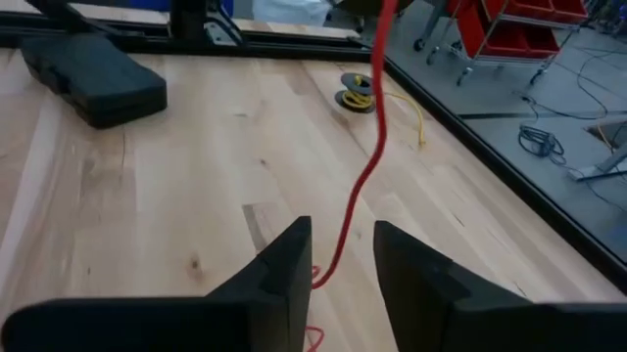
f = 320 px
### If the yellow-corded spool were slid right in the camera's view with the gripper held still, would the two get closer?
No

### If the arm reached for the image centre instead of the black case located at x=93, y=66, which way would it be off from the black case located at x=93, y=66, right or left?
Right

